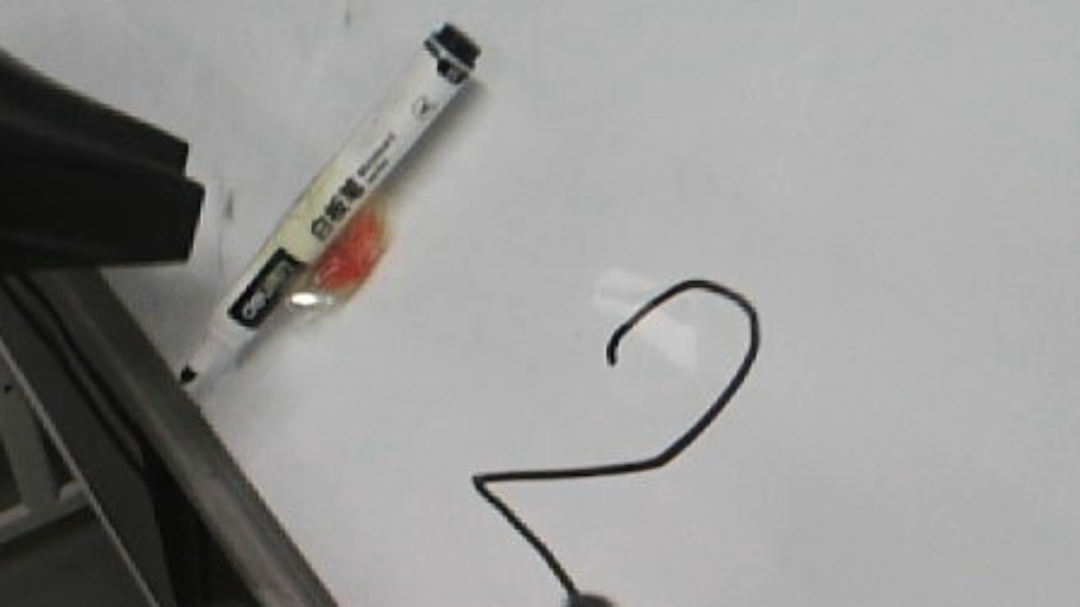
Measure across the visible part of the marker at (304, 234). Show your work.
Physical span: about 13.5 cm
Opposite edges: (183, 384), (466, 37)
Span in the image = sqrt((466 - 183)^2 + (384 - 37)^2) = 448 px
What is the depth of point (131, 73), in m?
0.441
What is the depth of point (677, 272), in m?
0.289
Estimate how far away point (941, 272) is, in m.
0.252
